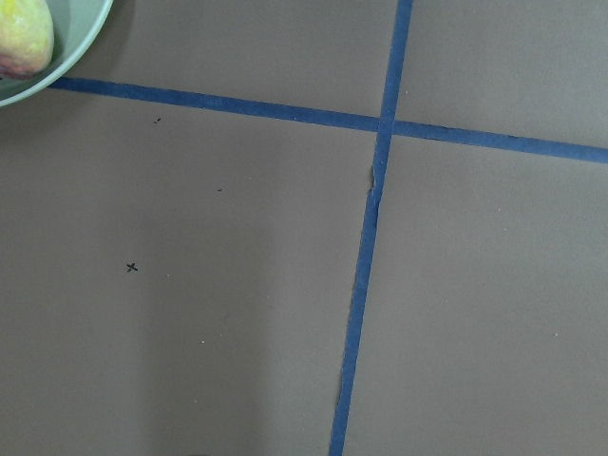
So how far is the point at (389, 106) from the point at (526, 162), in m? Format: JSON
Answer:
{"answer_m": 0.105}
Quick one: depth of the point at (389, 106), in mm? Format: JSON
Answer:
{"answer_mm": 308}
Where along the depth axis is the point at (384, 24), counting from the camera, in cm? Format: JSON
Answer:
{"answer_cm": 30.4}
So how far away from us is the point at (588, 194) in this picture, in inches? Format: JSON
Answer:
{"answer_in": 12.2}
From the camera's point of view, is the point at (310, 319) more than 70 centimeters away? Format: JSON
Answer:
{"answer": false}
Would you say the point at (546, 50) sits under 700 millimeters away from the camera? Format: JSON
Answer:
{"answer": true}
